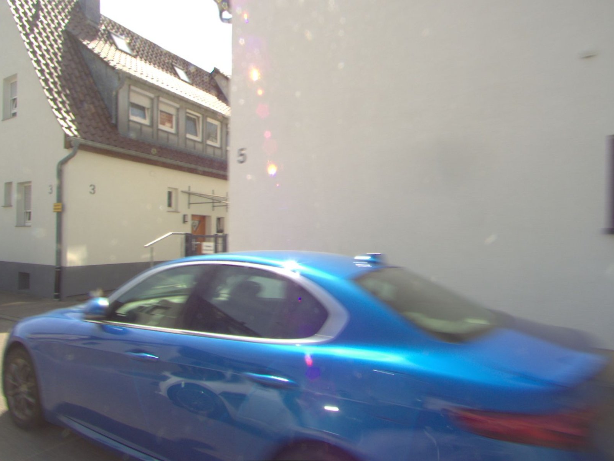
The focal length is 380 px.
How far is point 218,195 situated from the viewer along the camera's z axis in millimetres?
13512

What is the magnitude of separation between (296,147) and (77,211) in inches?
248

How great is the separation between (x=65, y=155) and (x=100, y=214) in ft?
5.23

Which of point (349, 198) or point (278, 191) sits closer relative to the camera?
point (349, 198)

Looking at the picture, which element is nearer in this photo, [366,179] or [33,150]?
[366,179]

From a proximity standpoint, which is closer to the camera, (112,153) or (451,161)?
(451,161)

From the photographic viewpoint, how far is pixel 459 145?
4.87m

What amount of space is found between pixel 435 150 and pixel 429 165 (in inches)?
7.5

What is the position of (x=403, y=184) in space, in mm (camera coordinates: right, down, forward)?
(1295, -586, 5177)

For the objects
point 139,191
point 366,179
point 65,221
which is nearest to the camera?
point 366,179

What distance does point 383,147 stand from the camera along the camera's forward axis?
5.31 m

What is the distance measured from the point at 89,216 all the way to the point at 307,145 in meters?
6.51

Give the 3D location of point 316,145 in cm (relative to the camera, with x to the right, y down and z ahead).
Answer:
(15, -125, 579)

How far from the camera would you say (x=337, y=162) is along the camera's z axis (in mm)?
5611

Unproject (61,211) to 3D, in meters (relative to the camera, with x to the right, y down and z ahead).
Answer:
(-5.92, -0.44, 8.80)

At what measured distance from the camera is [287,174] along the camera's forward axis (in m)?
6.02

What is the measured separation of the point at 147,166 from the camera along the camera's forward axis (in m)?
10.8

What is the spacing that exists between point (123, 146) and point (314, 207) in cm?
662

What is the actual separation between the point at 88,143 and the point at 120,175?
1.32m

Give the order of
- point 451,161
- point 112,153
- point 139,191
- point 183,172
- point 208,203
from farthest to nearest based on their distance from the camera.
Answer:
point 208,203, point 183,172, point 139,191, point 112,153, point 451,161

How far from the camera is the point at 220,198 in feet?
44.8

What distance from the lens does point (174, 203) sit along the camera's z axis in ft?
39.1

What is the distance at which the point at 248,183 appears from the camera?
6.41 m
